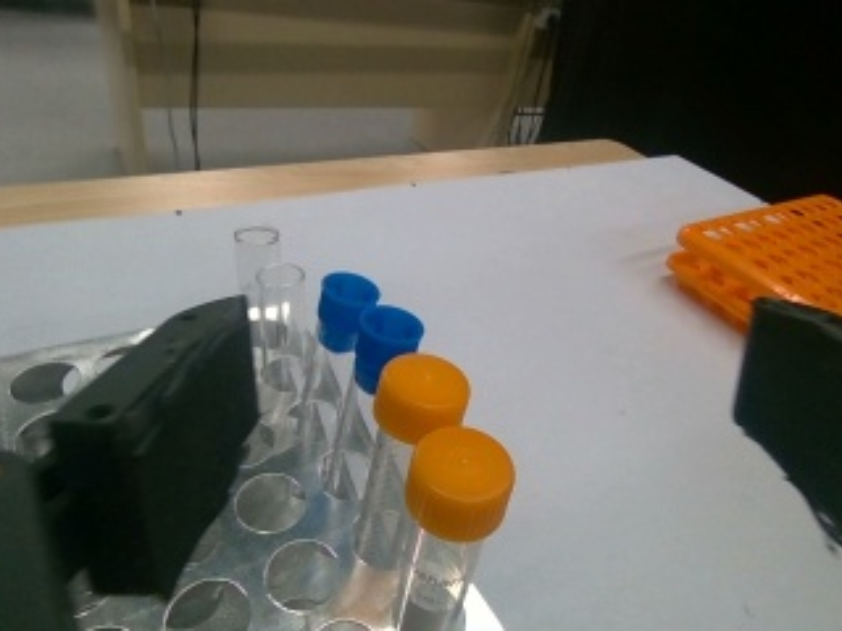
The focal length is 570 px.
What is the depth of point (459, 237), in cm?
44.6
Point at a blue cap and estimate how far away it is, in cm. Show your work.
Pixel: (393, 329)
Edge pixels: (356, 364), (406, 313)
Span in the image = sqrt((406 - 356)^2 + (364 - 313)^2) = 71 px
True span ≈ 1.8 cm
Distance = focal length * true span / span in the image = 570 * 1.8 / 71 = 14.5 cm
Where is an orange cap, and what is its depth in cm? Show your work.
Pixel: (461, 466)
Edge pixels: (442, 538), (475, 430)
Span in the image = sqrt((475 - 442)^2 + (538 - 430)^2) = 113 px
True span ≈ 2.1 cm
Distance = focal length * true span / span in the image = 570 * 2.1 / 113 = 10.6 cm
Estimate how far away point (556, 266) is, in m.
0.439
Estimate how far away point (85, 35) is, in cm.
288.4
